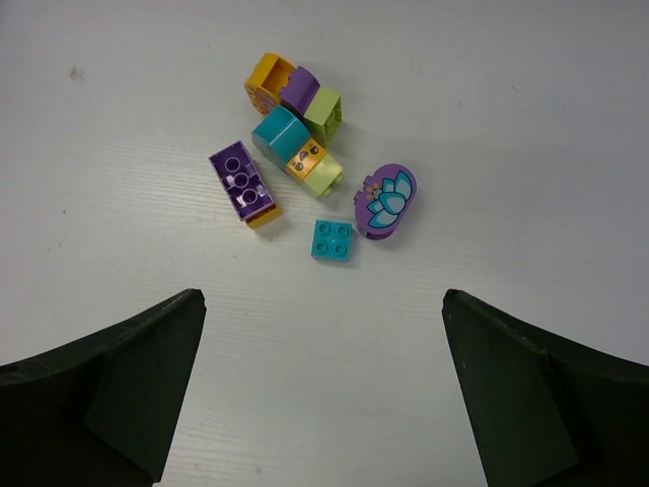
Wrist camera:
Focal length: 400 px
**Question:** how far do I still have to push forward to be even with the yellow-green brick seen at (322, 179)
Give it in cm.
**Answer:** 17.8

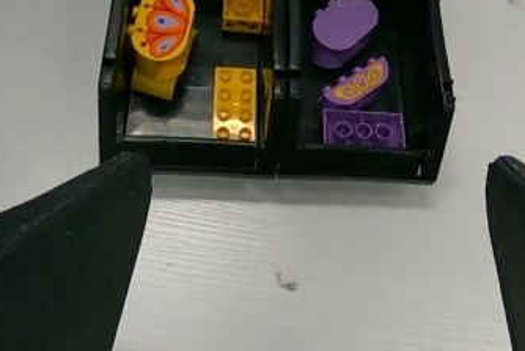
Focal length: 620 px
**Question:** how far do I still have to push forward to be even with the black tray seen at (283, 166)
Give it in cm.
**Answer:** 15.5

